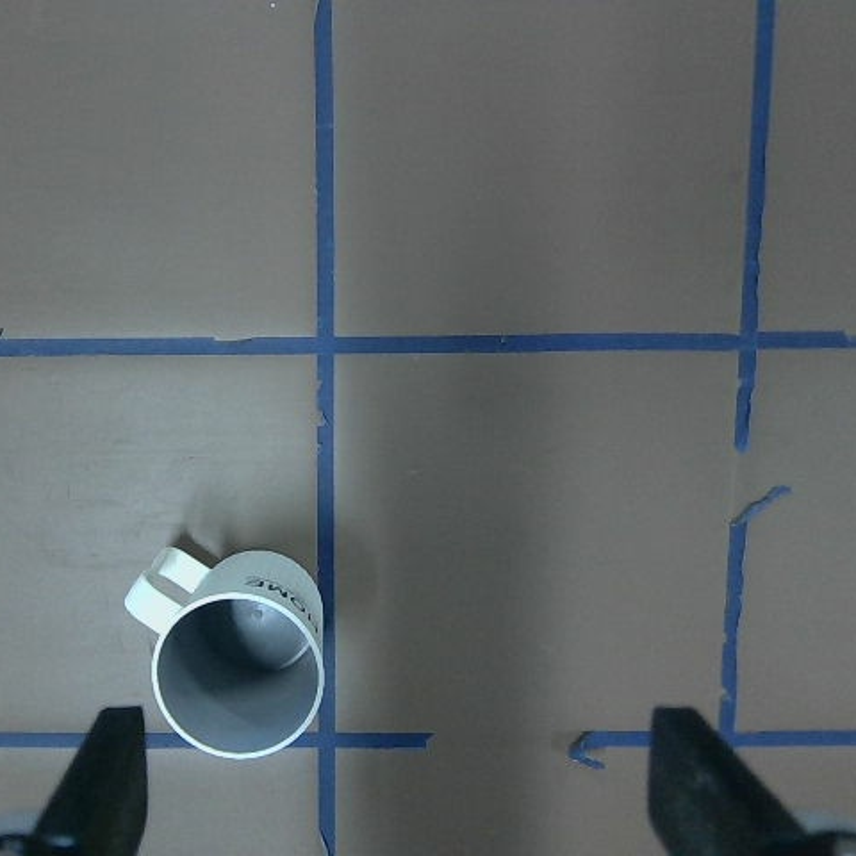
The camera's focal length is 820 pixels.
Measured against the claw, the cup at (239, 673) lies left.
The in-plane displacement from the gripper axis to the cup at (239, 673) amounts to 0.064 m left and 0.118 m down.
